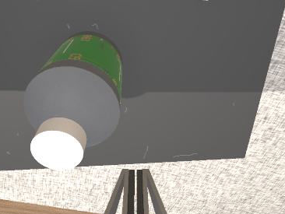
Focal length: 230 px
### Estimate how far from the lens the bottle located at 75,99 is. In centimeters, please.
Approx. 14.2cm

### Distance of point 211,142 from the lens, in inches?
Approx. 12.5in

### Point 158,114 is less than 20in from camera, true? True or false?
True

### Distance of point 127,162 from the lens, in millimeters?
Approx. 330mm

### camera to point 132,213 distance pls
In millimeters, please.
Approx. 73mm

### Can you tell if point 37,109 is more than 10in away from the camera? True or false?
False

